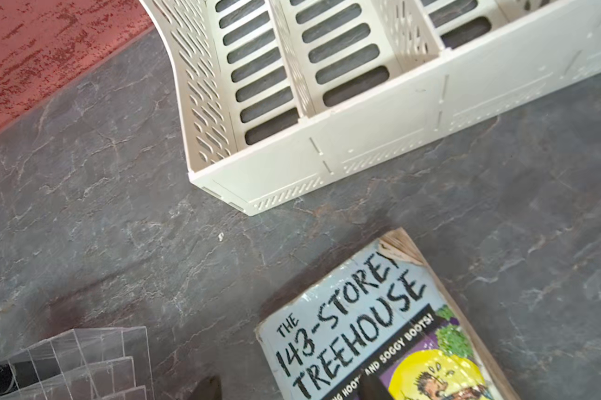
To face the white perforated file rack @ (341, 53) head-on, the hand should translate 4.9 centimeters right and 8.6 centimeters up.
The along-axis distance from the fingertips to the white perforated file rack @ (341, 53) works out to 25.2 centimeters.
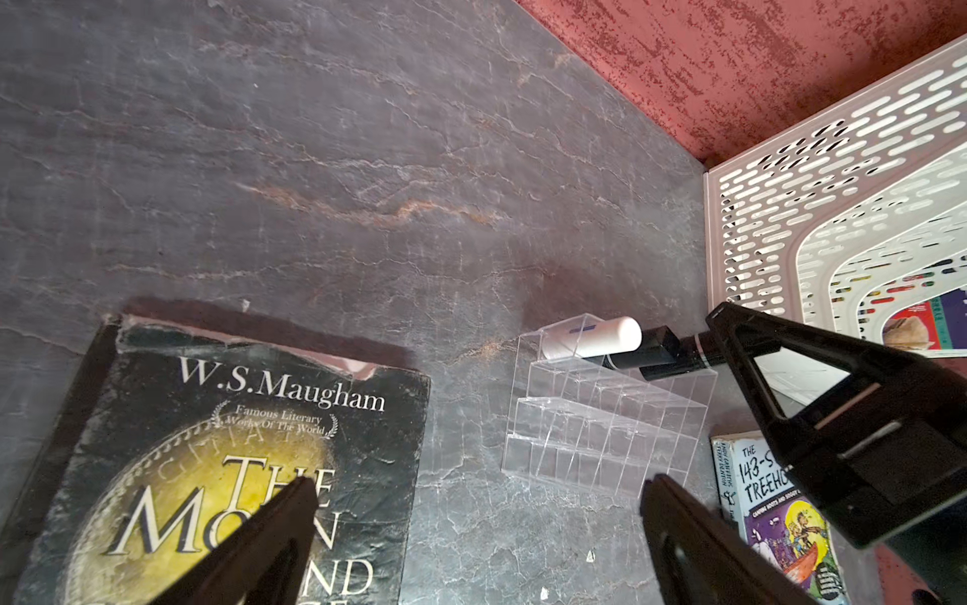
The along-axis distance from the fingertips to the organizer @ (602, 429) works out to 15.1 centimeters.
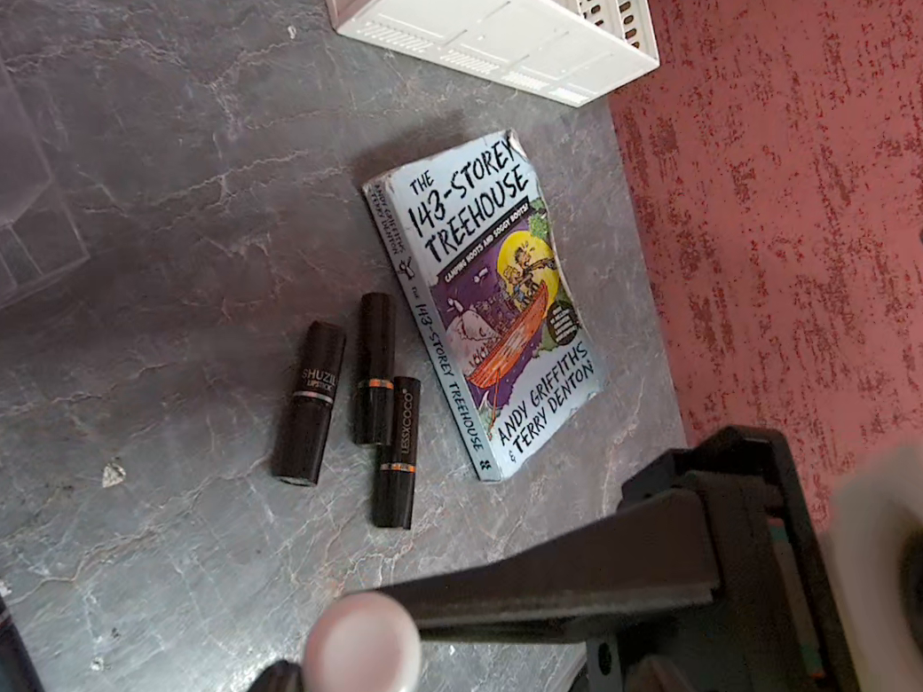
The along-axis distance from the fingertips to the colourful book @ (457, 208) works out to 32.1 centimeters.
